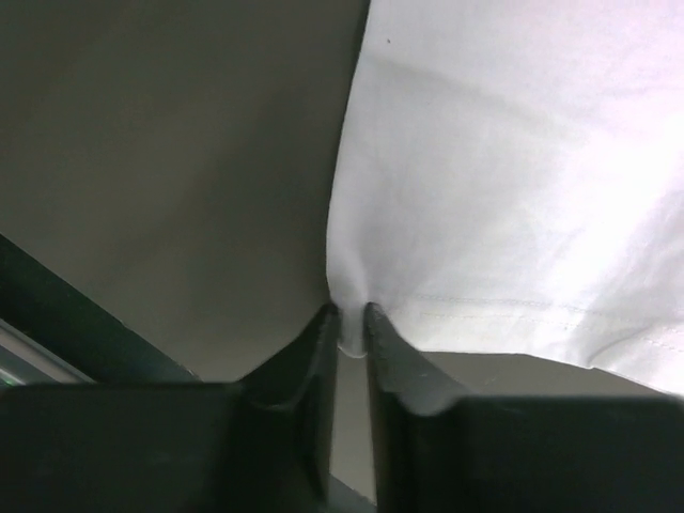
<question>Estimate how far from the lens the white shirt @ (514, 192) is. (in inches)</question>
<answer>5.7 inches</answer>
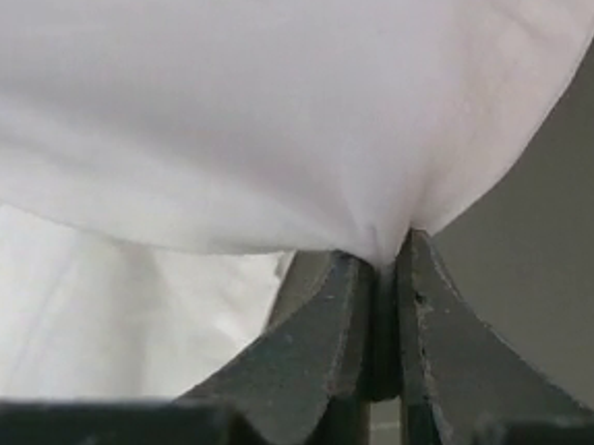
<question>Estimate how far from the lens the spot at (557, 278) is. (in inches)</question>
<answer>12.9 inches</answer>
